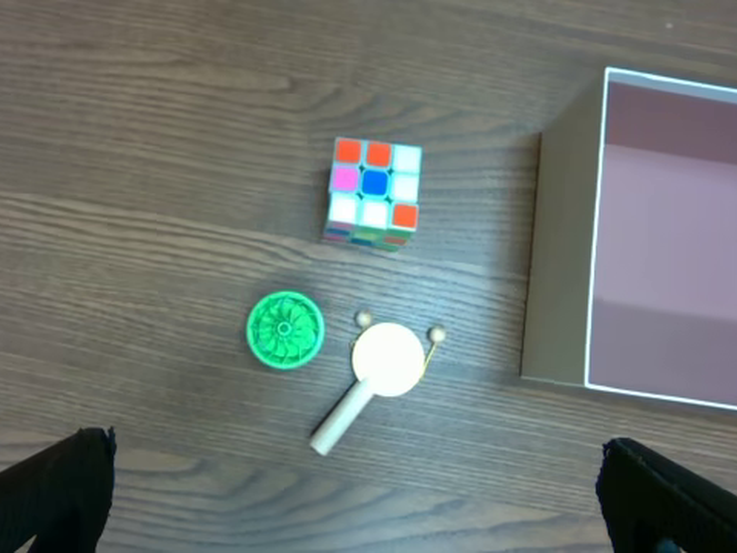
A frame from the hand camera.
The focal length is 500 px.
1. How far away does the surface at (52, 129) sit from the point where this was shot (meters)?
0.358 meters.
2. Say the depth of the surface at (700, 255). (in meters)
0.386 meters.
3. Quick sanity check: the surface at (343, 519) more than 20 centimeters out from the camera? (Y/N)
Y.
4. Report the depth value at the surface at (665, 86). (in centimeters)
30.7 centimeters.
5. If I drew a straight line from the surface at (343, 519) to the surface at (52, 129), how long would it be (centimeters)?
34.7 centimeters.
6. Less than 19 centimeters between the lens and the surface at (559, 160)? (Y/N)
N.
